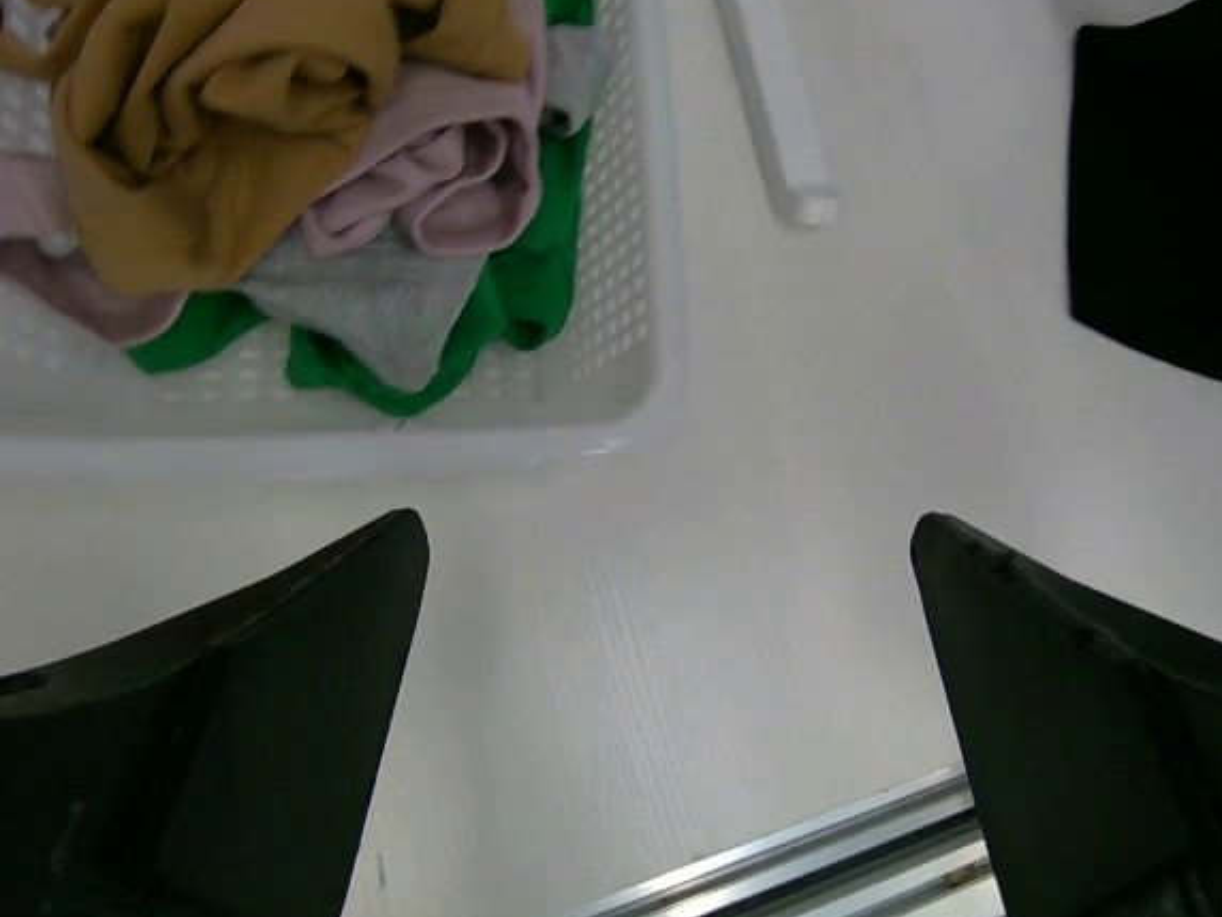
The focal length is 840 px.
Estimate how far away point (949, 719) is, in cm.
44.4
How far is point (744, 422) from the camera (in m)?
0.445
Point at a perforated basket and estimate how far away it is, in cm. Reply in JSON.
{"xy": [601, 387], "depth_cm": 36.3}
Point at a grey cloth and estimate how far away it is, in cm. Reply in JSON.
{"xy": [387, 300], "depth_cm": 32.9}
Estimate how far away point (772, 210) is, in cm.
47.7
